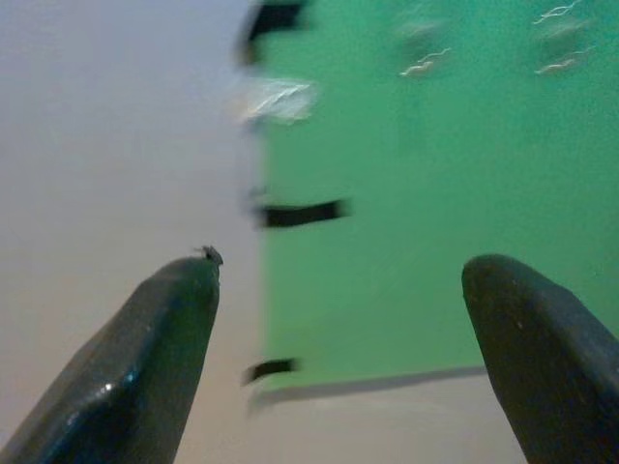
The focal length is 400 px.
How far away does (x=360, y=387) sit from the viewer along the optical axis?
0.412 metres

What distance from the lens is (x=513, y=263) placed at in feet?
0.285

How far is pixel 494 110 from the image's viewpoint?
0.295 meters

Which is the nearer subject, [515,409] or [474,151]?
[515,409]

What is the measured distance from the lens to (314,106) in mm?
273

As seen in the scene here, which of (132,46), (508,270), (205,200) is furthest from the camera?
(205,200)

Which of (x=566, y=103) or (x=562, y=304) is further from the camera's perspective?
(x=566, y=103)

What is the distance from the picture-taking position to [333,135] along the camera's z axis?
28.5 cm

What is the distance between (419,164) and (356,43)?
3.99 inches

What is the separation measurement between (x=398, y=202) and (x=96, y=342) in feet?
0.908

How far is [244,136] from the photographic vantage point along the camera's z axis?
278 millimetres

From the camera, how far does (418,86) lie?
0.278 meters

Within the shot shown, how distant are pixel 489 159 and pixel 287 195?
162 mm

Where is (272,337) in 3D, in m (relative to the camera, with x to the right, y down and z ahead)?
(-0.039, 0.096, 0.360)

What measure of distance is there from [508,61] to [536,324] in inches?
10.61

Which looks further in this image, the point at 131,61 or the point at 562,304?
the point at 131,61

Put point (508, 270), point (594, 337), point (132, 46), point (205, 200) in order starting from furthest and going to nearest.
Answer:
point (205, 200) > point (132, 46) > point (508, 270) > point (594, 337)

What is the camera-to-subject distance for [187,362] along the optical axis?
0.253 feet

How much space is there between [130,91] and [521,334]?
0.265 metres

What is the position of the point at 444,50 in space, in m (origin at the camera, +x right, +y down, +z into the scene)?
(0.088, -0.124, 0.269)

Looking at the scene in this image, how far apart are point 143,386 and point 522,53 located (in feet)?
1.039

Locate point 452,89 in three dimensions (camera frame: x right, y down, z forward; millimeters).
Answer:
(98, -102, 282)

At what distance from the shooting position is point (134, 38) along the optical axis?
24.1 centimetres
